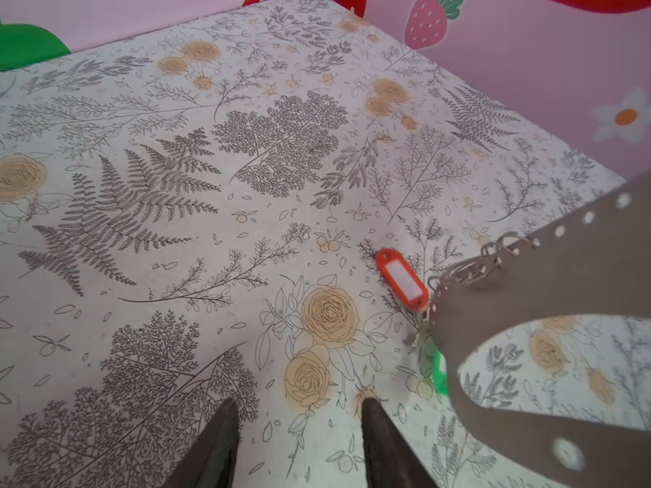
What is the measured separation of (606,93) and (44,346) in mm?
600

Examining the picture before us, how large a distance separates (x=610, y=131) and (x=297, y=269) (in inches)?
18.26

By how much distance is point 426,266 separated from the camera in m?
0.224

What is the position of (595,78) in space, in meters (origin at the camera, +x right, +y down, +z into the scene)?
(0.331, -0.190, 0.379)

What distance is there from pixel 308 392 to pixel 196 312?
0.269ft

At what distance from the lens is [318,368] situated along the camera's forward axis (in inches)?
6.45

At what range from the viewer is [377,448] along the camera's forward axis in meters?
0.072

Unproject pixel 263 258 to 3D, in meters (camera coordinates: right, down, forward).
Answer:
(-0.045, 0.011, 0.192)

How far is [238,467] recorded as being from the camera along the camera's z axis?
130 millimetres

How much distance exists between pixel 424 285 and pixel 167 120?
25.3 centimetres

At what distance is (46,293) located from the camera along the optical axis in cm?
14.6

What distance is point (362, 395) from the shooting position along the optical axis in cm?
16.3

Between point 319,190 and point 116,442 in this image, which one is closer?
point 116,442

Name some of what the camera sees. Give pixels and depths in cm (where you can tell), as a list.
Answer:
- red key (402, 281): 20.6 cm
- table (134, 296): 15.7 cm
- mauve keyring (556, 275)

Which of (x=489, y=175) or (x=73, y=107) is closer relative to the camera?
(x=73, y=107)

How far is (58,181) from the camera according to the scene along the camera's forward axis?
182 millimetres

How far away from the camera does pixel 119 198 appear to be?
0.187m

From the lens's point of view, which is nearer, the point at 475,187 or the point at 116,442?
the point at 116,442
